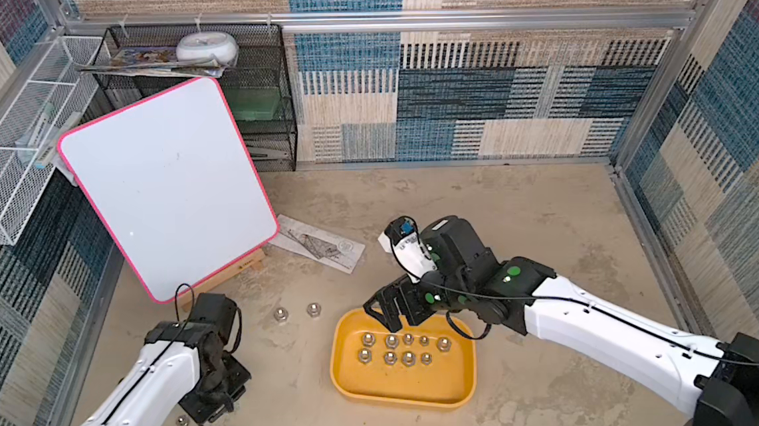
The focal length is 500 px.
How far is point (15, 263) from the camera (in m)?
0.82
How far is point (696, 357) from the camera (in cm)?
46.1
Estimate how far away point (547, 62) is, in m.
1.07
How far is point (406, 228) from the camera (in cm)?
72.1
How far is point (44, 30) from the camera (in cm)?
91.7
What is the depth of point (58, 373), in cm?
93.5
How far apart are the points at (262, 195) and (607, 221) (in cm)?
75.8
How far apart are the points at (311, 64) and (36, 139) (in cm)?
52.2
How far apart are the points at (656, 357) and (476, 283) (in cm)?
20.8
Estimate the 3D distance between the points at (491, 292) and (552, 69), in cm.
68.7
